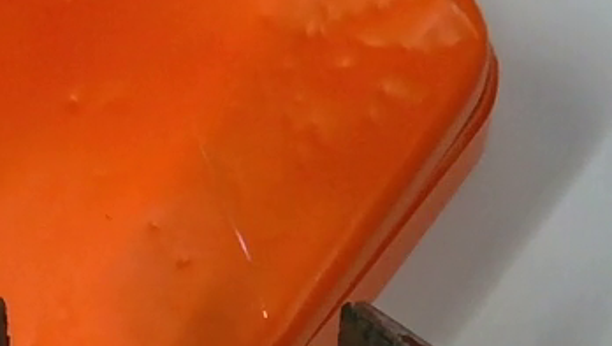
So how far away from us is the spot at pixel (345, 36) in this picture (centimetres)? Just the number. 18.8
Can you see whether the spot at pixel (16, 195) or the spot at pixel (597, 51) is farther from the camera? spot at pixel (597, 51)
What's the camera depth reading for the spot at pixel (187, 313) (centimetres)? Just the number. 18.3
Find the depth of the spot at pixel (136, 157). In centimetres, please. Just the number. 19.5
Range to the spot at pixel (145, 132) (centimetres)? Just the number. 19.6
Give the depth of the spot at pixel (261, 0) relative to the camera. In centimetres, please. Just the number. 19.4
